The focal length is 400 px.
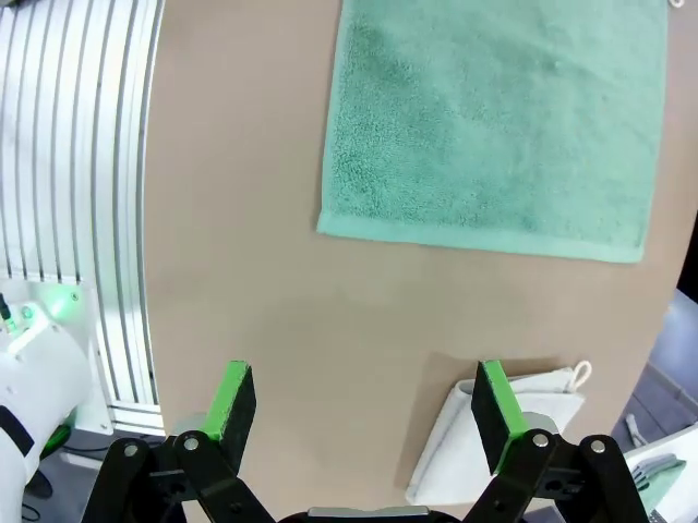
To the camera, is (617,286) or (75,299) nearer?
(617,286)

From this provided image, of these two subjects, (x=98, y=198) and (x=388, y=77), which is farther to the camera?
(x=98, y=198)

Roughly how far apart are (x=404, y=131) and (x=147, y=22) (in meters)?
0.302

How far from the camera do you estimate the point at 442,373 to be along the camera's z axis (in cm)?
35.6

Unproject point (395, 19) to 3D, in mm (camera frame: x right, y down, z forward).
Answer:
(32, -180, 247)

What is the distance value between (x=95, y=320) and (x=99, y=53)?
1.037 ft

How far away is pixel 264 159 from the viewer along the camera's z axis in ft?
0.883

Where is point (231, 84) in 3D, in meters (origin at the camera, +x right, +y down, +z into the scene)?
(-0.083, -0.127, 0.247)

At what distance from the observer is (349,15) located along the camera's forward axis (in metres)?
0.242

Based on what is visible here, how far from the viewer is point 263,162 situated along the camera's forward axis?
0.270 metres

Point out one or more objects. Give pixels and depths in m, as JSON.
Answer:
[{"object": "folded pale white towel", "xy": [453, 460], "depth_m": 0.358}, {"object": "ribbed aluminium rail", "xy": [65, 165], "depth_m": 0.356}, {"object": "green towel", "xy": [497, 121], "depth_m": 0.283}]

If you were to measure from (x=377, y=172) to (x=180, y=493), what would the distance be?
0.244m

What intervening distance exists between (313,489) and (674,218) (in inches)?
20.30

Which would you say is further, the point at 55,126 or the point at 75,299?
the point at 75,299

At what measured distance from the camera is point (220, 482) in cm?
7.7

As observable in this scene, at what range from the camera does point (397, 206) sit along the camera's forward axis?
295 millimetres

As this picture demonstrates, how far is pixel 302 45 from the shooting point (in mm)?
245

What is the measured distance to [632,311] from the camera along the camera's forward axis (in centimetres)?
37.8
